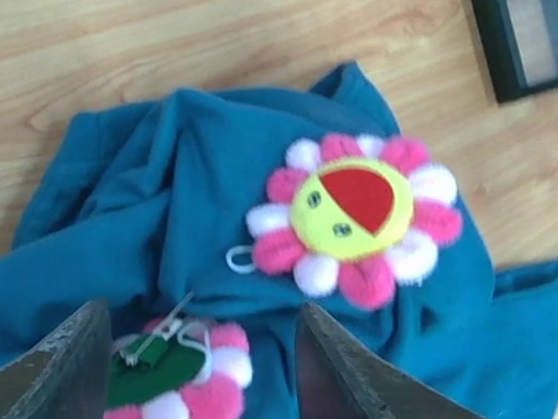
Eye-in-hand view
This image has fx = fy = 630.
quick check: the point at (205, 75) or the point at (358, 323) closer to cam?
The point at (358, 323)
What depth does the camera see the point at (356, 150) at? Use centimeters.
22.7 cm
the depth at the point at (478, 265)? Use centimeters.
23.9 cm
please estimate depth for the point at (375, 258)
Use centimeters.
20.0 cm
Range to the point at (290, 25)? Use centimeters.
31.2 cm
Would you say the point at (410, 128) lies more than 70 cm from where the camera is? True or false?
False
